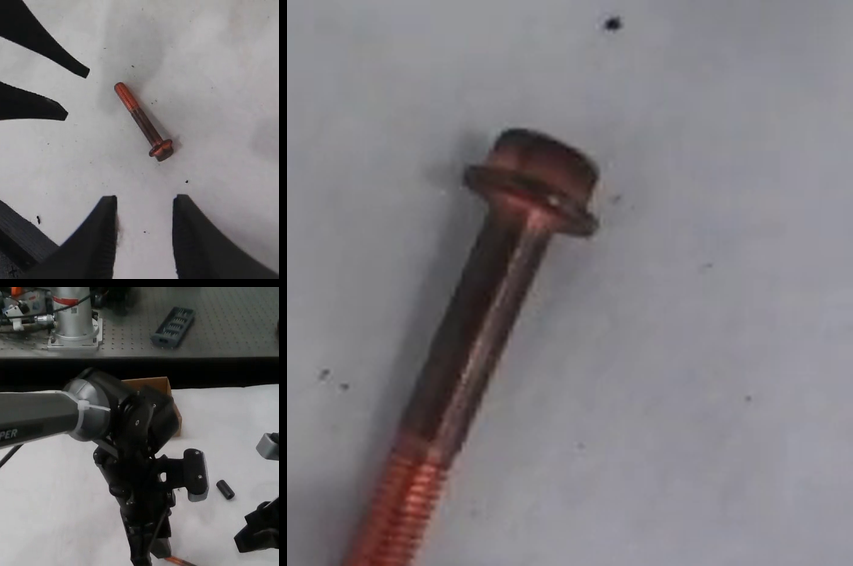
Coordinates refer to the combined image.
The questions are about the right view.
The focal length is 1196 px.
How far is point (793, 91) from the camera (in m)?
0.181
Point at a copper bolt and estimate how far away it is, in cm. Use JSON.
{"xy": [472, 377], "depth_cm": 16.9}
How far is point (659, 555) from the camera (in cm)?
17.9
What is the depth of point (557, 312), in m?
0.176
